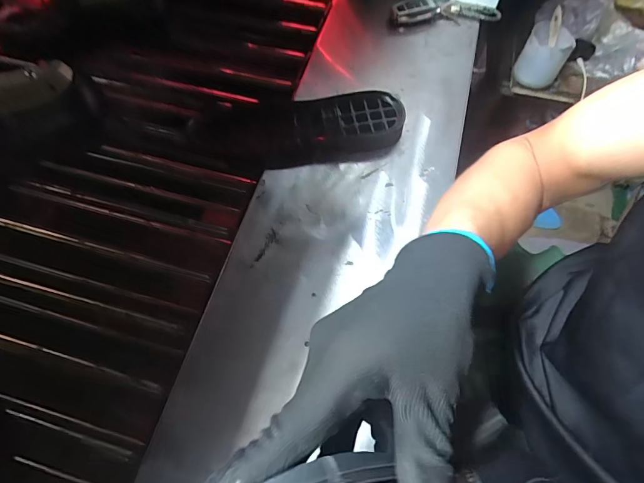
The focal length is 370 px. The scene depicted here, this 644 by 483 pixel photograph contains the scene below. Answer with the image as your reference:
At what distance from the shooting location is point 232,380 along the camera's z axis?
1.215ft

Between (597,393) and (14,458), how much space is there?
536mm

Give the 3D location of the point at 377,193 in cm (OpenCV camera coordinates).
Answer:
(6.7, -5.8, 45.2)

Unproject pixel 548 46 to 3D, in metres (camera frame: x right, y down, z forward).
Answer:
(0.471, -0.405, 0.776)

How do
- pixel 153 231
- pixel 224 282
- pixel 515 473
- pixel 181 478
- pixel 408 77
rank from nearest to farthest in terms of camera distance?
pixel 515 473
pixel 181 478
pixel 224 282
pixel 408 77
pixel 153 231

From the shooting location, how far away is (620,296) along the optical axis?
26.0 cm

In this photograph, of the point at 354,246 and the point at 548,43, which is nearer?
the point at 354,246

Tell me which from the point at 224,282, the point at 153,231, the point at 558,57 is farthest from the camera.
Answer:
the point at 558,57

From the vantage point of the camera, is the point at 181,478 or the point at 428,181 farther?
the point at 428,181

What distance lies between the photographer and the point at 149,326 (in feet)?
1.37

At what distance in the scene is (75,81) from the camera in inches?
18.21

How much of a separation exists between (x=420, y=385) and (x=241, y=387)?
24.1 centimetres

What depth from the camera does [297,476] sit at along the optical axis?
0.513 ft

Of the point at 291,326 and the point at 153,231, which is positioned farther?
the point at 153,231

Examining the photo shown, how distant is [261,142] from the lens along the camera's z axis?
460 millimetres

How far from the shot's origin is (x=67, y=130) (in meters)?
0.50

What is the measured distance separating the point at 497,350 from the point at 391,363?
307 mm

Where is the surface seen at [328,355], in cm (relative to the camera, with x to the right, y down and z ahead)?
(0.3, 5.4, 17.6)

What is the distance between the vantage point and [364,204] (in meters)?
0.45

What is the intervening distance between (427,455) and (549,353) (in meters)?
0.25

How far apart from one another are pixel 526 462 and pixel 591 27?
96.9 cm

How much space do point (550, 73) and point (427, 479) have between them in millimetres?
906

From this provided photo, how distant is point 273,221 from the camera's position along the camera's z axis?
1.426 ft
